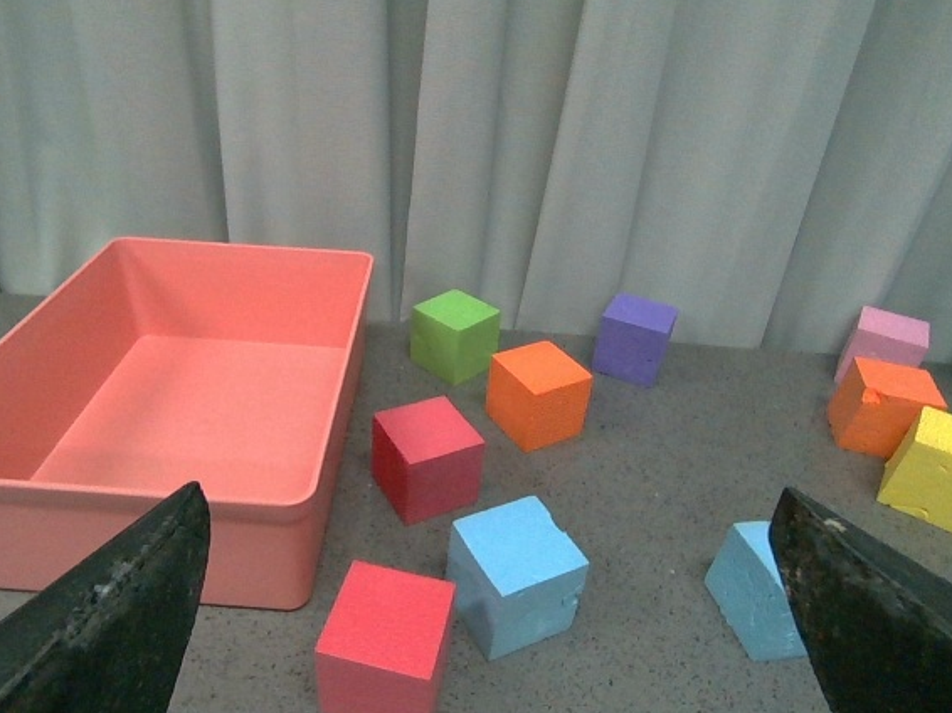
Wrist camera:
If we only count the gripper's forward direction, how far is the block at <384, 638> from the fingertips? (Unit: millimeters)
146 millimeters
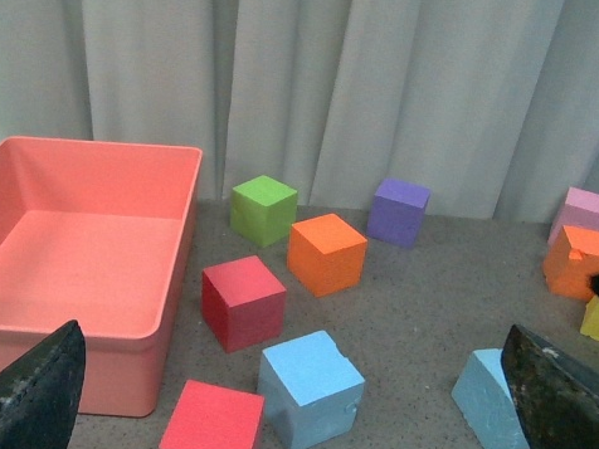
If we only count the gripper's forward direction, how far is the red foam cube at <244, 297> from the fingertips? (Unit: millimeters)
288 millimeters
